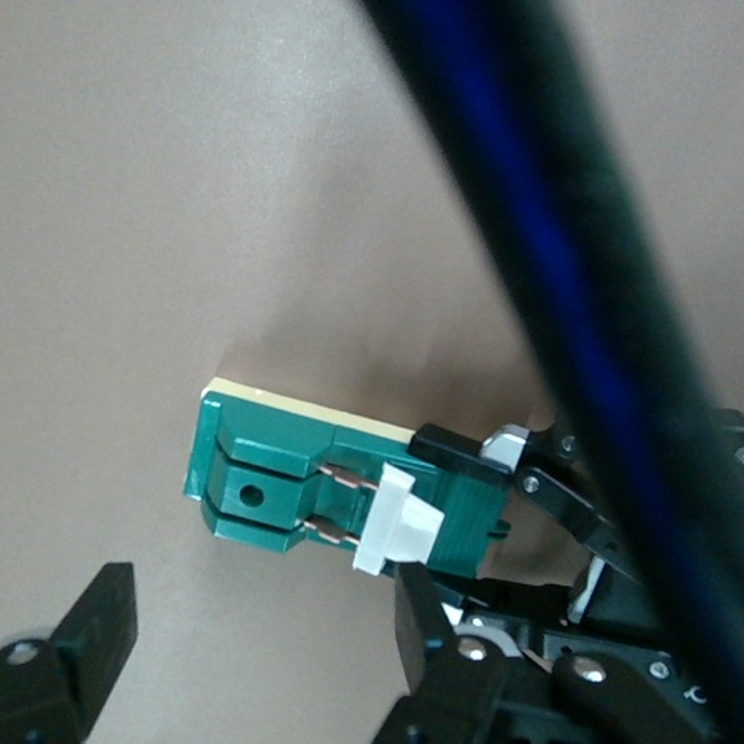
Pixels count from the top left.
The off-center distance of the white block at [400, 524] from the gripper centerline is 4 centimetres right.
To be level with the white block at [400, 524], the gripper must still advance 4 centimetres.
